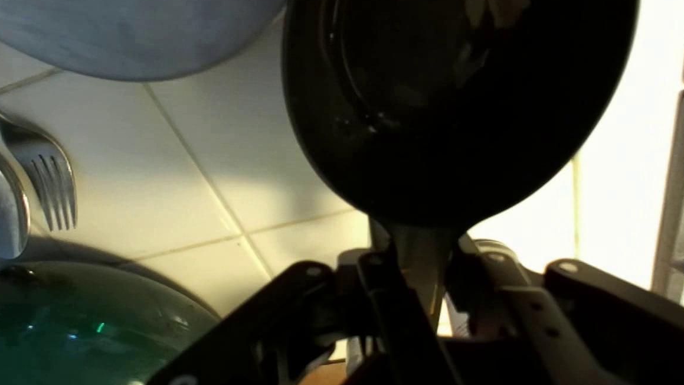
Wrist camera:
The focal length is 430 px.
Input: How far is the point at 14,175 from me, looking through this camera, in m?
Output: 0.215 metres
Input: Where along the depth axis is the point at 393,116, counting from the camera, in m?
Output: 0.165 metres
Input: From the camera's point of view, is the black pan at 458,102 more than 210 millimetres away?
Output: nope
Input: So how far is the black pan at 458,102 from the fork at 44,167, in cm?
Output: 19.5 centimetres
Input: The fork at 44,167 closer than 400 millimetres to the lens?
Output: yep
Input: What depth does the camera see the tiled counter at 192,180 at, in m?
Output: 0.222 metres
